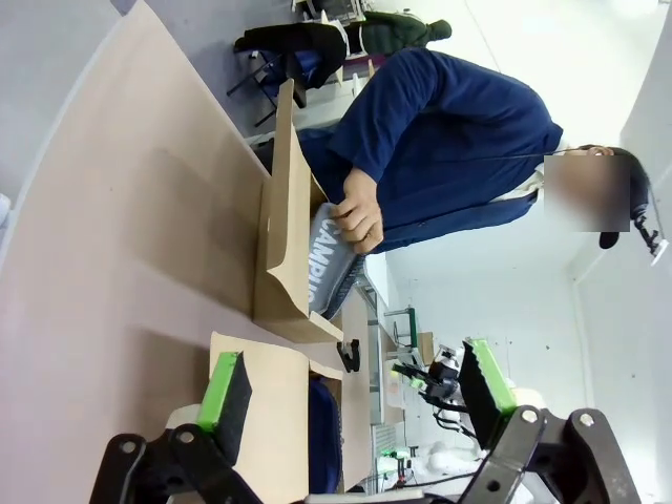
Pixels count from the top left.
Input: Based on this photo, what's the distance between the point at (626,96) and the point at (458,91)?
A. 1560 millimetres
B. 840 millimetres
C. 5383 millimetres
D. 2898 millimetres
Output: D.
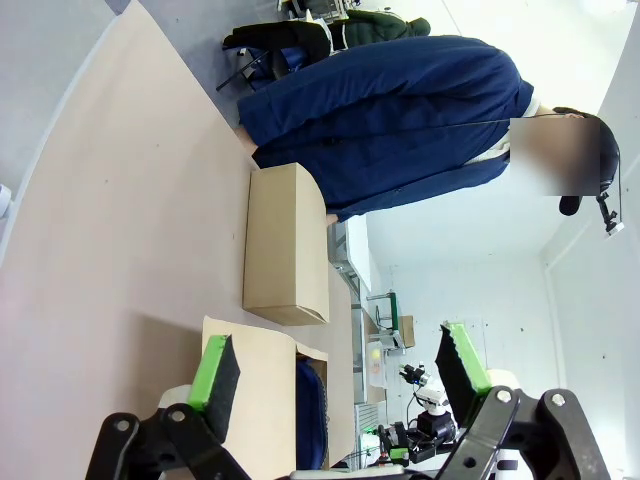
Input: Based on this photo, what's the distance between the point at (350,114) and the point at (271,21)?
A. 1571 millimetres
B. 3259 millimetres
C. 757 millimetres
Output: B.
